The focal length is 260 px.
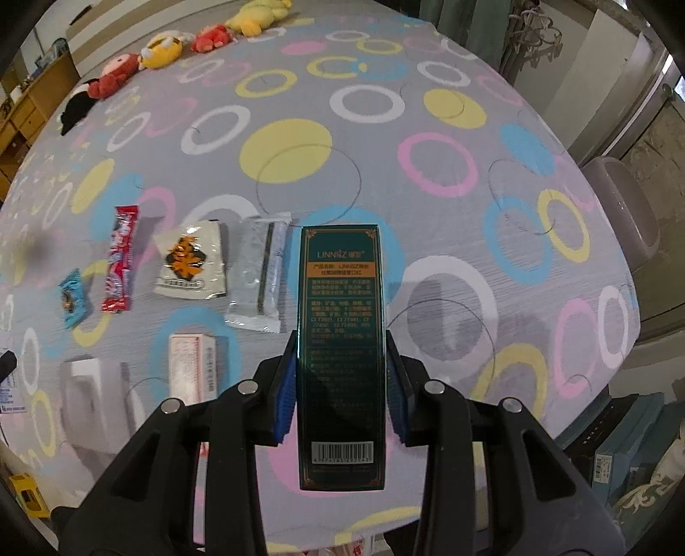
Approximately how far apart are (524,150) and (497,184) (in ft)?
0.387

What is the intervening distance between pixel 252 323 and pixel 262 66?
47.4cm

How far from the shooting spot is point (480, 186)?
0.261m

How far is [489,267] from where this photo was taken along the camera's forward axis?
22.6 centimetres

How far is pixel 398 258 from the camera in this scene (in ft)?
0.749

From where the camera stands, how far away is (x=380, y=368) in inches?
3.84

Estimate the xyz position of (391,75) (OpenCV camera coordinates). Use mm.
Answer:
(82, -339, 347)

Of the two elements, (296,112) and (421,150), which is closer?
(421,150)

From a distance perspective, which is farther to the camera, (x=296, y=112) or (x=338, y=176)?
(x=296, y=112)

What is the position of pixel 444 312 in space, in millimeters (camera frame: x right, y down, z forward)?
(87, 32, 211)

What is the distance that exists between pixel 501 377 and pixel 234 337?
23.4cm

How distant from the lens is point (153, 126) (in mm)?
311

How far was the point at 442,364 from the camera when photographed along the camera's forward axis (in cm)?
19.6

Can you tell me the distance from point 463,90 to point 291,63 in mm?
316

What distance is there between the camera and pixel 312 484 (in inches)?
3.20

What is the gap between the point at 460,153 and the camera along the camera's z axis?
0.278 metres

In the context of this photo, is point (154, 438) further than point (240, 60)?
No

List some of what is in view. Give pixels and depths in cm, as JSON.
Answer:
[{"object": "dark green box", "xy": [343, 342], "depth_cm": 10.1}]
